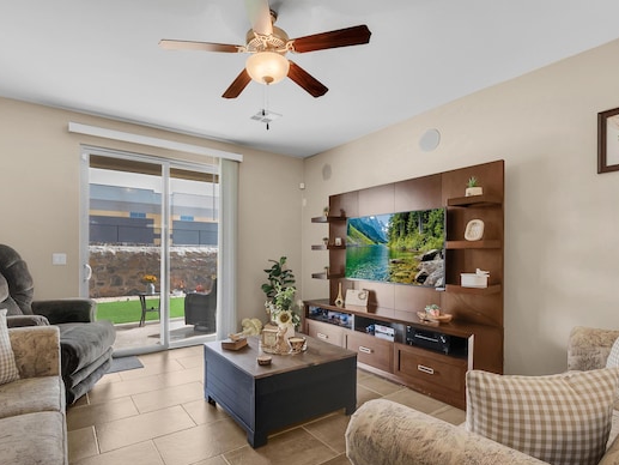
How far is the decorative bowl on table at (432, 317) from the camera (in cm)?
282.2
